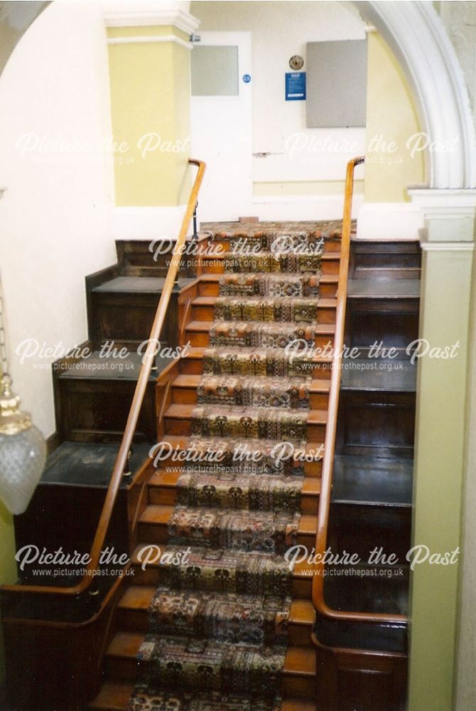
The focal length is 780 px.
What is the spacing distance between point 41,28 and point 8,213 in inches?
57.9

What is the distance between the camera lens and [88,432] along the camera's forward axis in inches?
237

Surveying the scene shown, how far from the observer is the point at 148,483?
5.60 meters

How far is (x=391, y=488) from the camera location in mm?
5375

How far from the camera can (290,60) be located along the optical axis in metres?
9.12

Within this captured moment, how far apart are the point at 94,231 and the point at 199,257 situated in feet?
3.20

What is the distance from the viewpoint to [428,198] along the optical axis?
322 centimetres

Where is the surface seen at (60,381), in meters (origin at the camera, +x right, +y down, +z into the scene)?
(-1.35, 0.20, 5.93)

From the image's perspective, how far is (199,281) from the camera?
22.8 ft

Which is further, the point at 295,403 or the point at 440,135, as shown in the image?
the point at 295,403

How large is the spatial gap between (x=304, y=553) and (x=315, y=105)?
5814 millimetres

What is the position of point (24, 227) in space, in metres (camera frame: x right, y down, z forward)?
(-1.45, -0.87, 5.27)

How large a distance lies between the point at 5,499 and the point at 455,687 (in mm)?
2336

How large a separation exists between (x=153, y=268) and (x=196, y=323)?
0.86 m

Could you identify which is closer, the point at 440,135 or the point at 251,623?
the point at 440,135

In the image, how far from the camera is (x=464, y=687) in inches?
133

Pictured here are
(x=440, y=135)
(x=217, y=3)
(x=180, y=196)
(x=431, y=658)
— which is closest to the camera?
(x=440, y=135)

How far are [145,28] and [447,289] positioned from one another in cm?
467

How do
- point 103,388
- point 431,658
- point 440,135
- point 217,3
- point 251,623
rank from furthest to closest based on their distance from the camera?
1. point 217,3
2. point 103,388
3. point 251,623
4. point 431,658
5. point 440,135

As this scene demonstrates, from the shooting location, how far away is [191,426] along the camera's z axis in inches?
235

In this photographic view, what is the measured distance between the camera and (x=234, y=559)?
5.17m

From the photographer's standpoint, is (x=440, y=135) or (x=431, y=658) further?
(x=431, y=658)

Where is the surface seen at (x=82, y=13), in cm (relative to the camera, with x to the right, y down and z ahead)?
(-127, -279, 634)
